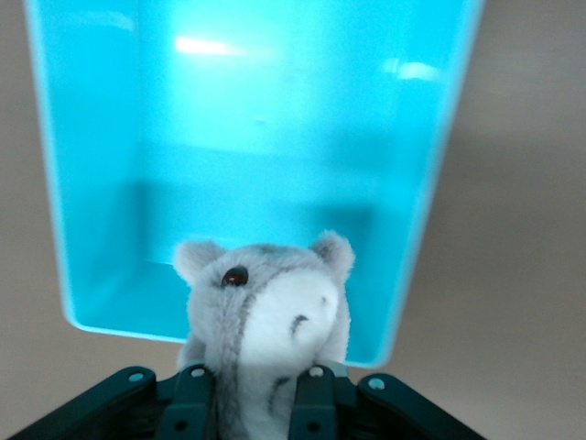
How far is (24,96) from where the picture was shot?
30.5 centimetres

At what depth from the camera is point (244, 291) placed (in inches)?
4.76

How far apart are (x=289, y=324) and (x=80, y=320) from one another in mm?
226

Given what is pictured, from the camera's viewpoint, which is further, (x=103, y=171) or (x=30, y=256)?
(x=30, y=256)

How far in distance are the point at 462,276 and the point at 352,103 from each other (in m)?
0.199

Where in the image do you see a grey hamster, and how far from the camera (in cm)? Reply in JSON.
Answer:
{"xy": [265, 316], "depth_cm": 11.6}

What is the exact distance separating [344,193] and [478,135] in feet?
0.406

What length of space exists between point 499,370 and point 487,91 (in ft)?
0.968

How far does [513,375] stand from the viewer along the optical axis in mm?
388

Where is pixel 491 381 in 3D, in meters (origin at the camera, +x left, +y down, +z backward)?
(-0.218, 0.176, -0.392)

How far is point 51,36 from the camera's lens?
21.0 centimetres

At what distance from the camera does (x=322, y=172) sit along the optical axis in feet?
1.044

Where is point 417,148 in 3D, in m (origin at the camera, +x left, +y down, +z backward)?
(-0.081, -0.050, -0.235)

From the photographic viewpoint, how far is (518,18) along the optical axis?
271 millimetres

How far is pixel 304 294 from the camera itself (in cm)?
12.3

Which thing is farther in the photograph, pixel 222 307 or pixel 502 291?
pixel 502 291

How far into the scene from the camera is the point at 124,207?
313 millimetres

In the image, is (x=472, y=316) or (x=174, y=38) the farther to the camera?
(x=472, y=316)
